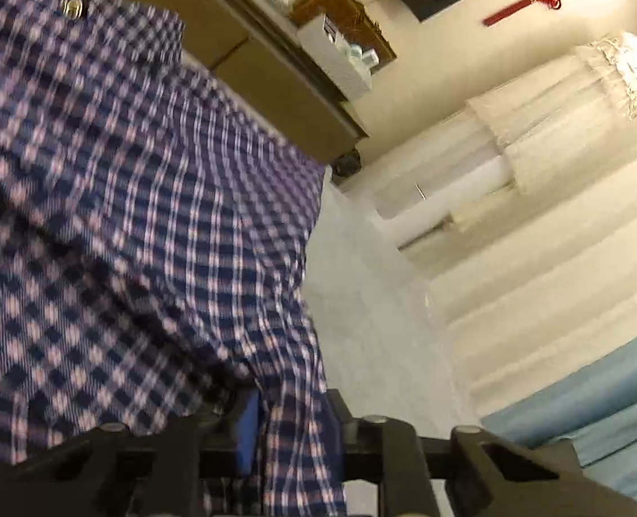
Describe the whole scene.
A dark blue checked garment hangs or is held up close to the camera, with black gripper parts along the bottom edge. Behind it are a pale floor, a brown cabinet with a white box on top, and long cream curtains. Some light blue fabric shows at the lower right, and the view is tilted.

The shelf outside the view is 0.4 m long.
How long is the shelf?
0.4 m

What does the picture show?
A tilted indoor view of a checked cloth garment in front of a black gripper, with a cabinet and cream curtains in the background.

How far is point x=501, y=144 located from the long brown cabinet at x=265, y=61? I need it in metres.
0.95

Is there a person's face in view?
No, none is visible.

